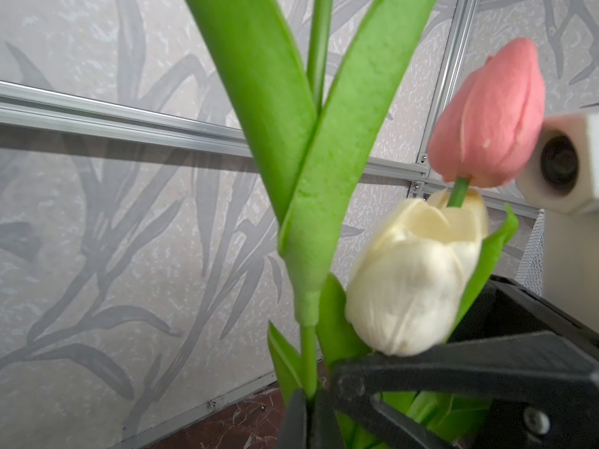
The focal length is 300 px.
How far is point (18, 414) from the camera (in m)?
0.327
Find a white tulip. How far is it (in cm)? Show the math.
Pixel: (416, 265)
Endpoints: (366, 248), (464, 286)
Apparent size = sqrt((464 - 366)^2 + (286 - 248)^2) = 105 px
True size ≈ 2.7 cm
Distance from the camera = focal length * true size / apparent size = 300 * 2.7 / 105 = 7.7 cm
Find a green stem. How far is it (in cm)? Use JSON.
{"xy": [321, 25], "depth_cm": 6.6}
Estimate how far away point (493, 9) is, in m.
0.614
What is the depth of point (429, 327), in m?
0.084
